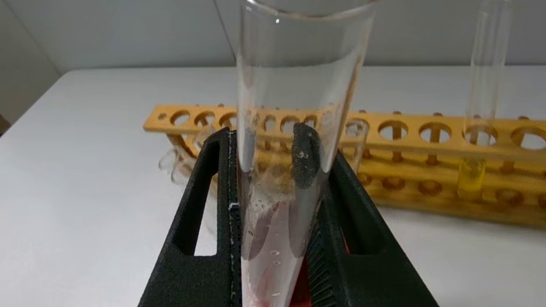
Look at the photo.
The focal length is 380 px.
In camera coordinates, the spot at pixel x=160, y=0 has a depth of 55.1 cm.
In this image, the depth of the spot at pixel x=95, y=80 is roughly 69.2 cm.
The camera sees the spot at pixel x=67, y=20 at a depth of 63.9 cm.
